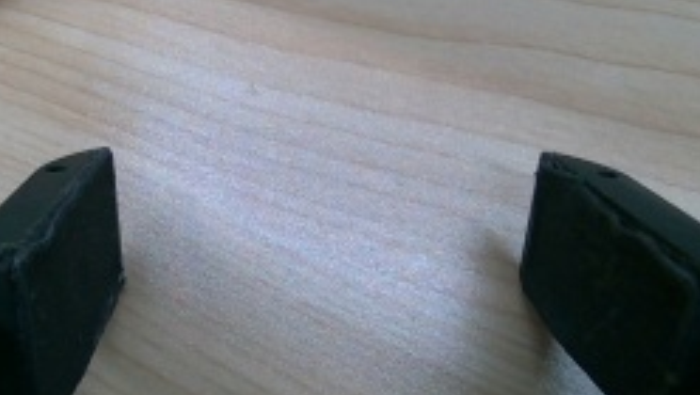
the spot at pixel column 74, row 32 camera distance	0.123 m
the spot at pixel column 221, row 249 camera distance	0.107 m
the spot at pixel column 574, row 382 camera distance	0.105 m
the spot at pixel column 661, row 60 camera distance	0.137 m
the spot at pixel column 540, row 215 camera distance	0.095 m
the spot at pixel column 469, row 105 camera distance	0.126 m
